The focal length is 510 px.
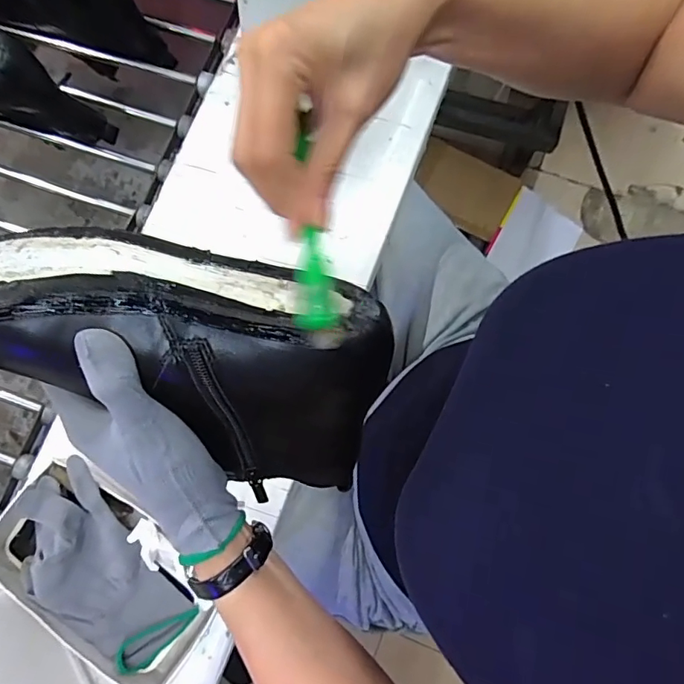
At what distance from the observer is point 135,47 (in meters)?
0.589

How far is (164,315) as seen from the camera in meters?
0.237

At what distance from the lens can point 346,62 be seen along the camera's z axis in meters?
0.230

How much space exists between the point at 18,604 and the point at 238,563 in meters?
0.237

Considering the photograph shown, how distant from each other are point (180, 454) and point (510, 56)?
29.1 cm

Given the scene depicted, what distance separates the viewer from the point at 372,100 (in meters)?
0.245

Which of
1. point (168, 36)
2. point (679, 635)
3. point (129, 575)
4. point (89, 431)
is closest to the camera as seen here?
point (679, 635)

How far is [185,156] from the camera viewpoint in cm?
52.1

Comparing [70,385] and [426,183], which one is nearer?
[70,385]

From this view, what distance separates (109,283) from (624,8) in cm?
32.2

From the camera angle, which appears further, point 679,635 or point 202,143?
point 202,143

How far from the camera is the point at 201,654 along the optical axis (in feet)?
1.398

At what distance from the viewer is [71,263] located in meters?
0.243

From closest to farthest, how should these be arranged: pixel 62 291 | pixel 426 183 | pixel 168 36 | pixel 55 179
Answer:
pixel 62 291
pixel 168 36
pixel 55 179
pixel 426 183

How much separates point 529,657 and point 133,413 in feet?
0.638

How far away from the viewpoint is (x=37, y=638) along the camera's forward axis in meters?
0.361

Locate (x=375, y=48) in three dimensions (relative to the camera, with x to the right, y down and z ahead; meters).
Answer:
(0.013, -0.132, 0.238)

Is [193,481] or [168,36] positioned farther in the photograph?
[168,36]

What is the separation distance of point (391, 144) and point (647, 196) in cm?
118.6

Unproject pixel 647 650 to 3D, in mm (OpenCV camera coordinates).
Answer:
(93, 97, 172)

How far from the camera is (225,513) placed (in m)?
0.268

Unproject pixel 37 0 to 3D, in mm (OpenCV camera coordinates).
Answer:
(-339, -377, 531)

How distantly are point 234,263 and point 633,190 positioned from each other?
1469mm
